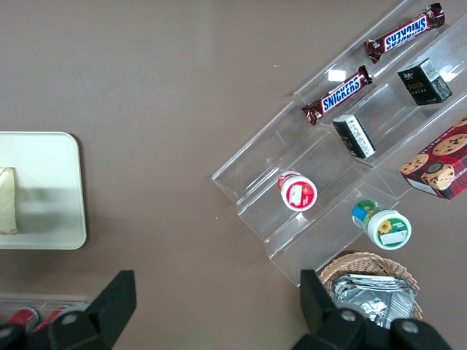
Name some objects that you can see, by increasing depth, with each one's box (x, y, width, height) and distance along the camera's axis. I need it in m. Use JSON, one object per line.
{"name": "red and white container", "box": [278, 171, 39, 40], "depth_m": 0.410}
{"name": "chocolate bar", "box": [302, 66, 70, 59], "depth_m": 0.514}
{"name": "clear plastic tray", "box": [212, 0, 255, 284], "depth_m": 0.531}
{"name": "wicker basket", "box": [320, 252, 102, 68], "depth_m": 0.610}

